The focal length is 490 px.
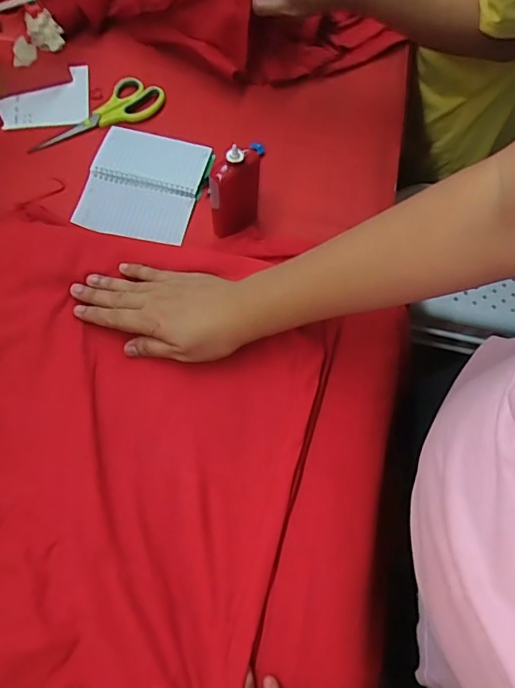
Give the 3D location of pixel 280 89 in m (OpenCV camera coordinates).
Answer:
(0.031, -0.348, 0.673)

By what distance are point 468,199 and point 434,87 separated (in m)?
0.56

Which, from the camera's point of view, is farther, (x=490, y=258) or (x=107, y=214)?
(x=107, y=214)

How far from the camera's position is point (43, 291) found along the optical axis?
495 millimetres

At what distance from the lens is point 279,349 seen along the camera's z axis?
47.3 centimetres

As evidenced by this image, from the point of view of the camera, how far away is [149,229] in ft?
1.90

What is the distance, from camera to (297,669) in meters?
0.40

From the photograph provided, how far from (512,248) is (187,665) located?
1.268 feet

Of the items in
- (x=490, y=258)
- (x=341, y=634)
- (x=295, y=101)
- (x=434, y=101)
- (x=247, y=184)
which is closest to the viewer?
(x=490, y=258)

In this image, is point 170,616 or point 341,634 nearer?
point 170,616

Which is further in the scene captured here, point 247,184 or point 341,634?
point 247,184

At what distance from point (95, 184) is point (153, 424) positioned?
1.058 feet

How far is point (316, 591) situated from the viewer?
0.44m

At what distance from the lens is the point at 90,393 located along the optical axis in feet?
1.53

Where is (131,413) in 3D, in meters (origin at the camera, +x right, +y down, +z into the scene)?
(-0.117, 0.064, 0.455)

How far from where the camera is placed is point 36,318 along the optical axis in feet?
1.59

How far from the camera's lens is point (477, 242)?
1.097 ft

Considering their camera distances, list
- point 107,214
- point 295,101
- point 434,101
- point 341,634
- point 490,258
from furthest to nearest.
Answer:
1. point 434,101
2. point 295,101
3. point 107,214
4. point 341,634
5. point 490,258

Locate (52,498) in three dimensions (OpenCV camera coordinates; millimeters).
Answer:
(-174, 130, 416)

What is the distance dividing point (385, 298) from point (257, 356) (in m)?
0.14

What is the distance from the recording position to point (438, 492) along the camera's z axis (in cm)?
33.8

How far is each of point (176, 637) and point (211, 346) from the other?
0.24 meters

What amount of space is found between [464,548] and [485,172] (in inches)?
9.37
